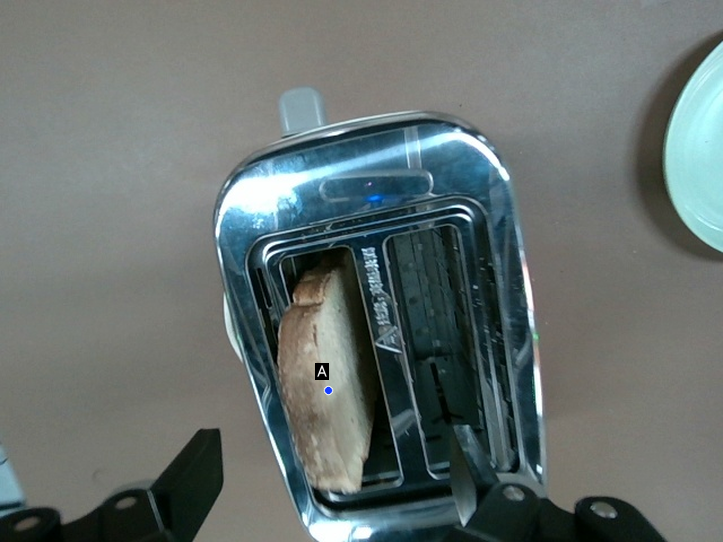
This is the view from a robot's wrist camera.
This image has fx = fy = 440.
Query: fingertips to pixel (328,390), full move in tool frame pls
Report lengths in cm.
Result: left: 0.6, up: 1.0 and forward: 2.8
